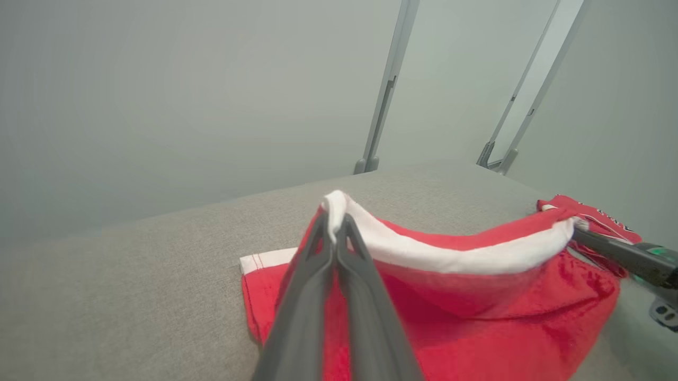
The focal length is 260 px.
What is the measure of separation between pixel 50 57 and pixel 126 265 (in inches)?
13.12

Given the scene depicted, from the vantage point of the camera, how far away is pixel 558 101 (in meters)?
1.101

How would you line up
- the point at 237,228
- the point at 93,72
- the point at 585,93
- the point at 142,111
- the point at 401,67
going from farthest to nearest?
1. the point at 585,93
2. the point at 401,67
3. the point at 142,111
4. the point at 93,72
5. the point at 237,228

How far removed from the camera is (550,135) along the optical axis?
1142mm

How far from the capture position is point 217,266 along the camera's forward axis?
23.8 centimetres

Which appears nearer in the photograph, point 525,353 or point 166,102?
point 525,353

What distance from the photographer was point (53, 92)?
0.347 meters

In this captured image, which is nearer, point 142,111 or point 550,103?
point 142,111

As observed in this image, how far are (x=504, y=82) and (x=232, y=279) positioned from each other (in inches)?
54.09

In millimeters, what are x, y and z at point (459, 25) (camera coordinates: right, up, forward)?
(396, 517, 820)

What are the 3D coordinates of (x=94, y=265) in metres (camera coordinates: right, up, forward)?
(-0.213, -0.071, 0.221)

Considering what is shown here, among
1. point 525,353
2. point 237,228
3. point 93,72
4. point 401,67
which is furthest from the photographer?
point 401,67

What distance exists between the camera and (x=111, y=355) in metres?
0.162

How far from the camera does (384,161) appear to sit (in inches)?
37.03

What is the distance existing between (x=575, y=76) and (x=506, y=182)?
0.885 m

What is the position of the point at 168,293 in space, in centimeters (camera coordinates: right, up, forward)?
(-13.6, -8.8, 20.8)

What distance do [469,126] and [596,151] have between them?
0.486 meters

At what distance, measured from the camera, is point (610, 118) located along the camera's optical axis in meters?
0.939

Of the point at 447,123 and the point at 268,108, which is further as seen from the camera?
the point at 447,123

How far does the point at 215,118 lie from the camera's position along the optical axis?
0.512 meters

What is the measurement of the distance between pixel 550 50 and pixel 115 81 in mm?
1544

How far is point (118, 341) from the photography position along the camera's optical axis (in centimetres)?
17.1

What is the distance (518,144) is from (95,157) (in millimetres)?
1563
